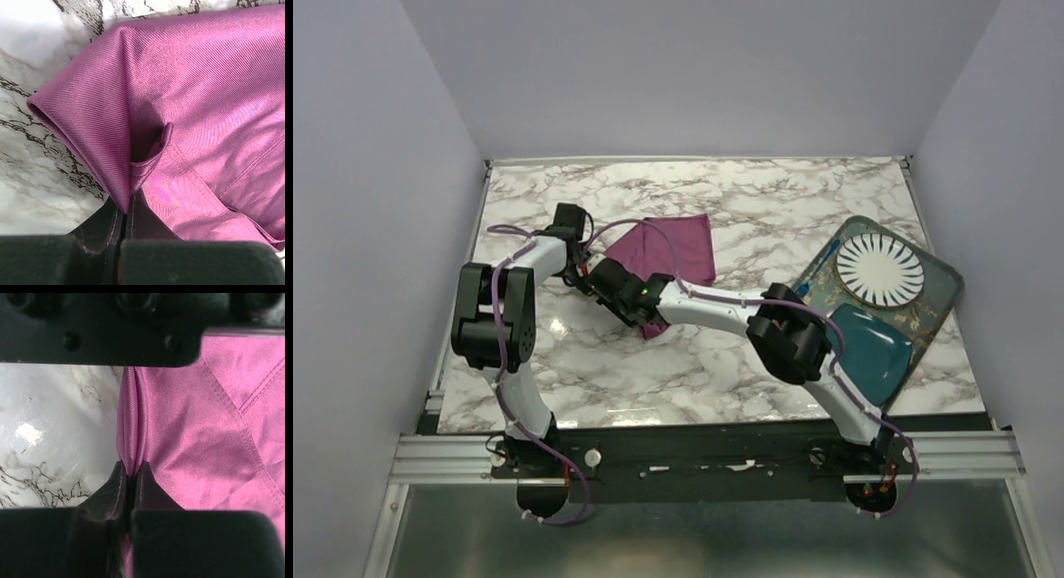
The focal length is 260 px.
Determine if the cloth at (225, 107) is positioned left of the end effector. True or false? false
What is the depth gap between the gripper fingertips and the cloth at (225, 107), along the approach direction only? Estimated 2.4 cm.
